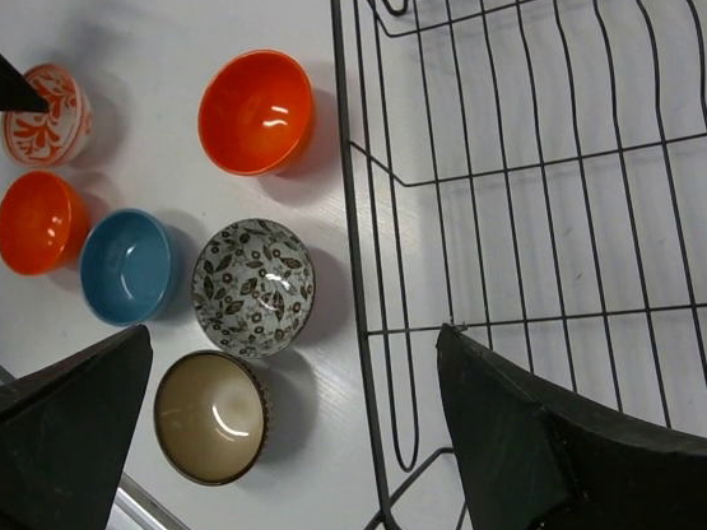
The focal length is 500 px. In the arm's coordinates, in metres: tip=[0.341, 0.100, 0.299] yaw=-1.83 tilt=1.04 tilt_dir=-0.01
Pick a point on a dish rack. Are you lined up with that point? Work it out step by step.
Dish rack: pixel (524, 110)
Spot straight below the gripper: (439, 335)
Offset right in the image ≈ 0.073 m
Offset up in the image ≈ 0.179 m
Image right, in the arm's axes = (cos(yaw), sin(yaw)) = (cos(-1.83), sin(-1.83)) = (-0.256, -0.967)
Image up, in the arm's axes = (-sin(yaw), cos(yaw)) = (0.967, -0.256)
Move = offset right * image right + offset up * image up = 0.073 * (-0.256, -0.967) + 0.179 * (0.967, -0.256) = (0.154, -0.116) m
Target = tip + move = (0.341, 0.100) + (0.154, -0.116) = (0.495, -0.016) m
Length of the move = sqrt(0.154^2 + (-0.116)^2) = 0.193 m
Lined up (within 0.02 m)? 0.193 >= 0.02, so no
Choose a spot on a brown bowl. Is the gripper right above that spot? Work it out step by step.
Brown bowl: pixel (213, 405)
Spot straight below the gripper: (439, 335)
Offset right in the image ≈ -0.209 m
Offset up in the image ≈ -0.067 m
Image right, in the arm's axes = (cos(yaw), sin(yaw)) = (cos(-1.83), sin(-1.83)) = (-0.256, -0.967)
Image up, in the arm's axes = (-sin(yaw), cos(yaw)) = (0.967, -0.256)
Move = offset right * image right + offset up * image up = -0.209 * (-0.256, -0.967) + (-0.067) * (0.967, -0.256) = (-0.011, 0.219) m
Target = tip + move = (0.341, 0.100) + (-0.011, 0.219) = (0.330, 0.319) m
Length of the move = sqrt((-0.011)^2 + 0.219^2) = 0.219 m
Lined up (within 0.02 m)? 0.219 >= 0.02, so no
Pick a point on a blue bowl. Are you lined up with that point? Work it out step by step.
Blue bowl: pixel (128, 266)
Spot straight below the gripper: (439, 335)
Offset right in the image ≈ -0.321 m
Offset up in the image ≈ 0.071 m
Image right, in the arm's axes = (cos(yaw), sin(yaw)) = (cos(-1.83), sin(-1.83)) = (-0.256, -0.967)
Image up, in the arm's axes = (-sin(yaw), cos(yaw)) = (0.967, -0.256)
Move = offset right * image right + offset up * image up = -0.321 * (-0.256, -0.967) + 0.071 * (0.967, -0.256) = (0.151, 0.292) m
Target = tip + move = (0.341, 0.100) + (0.151, 0.292) = (0.492, 0.392) m
Length of the move = sqrt(0.151^2 + 0.292^2) = 0.329 m
Lined up (within 0.02 m)? 0.329 >= 0.02, so no
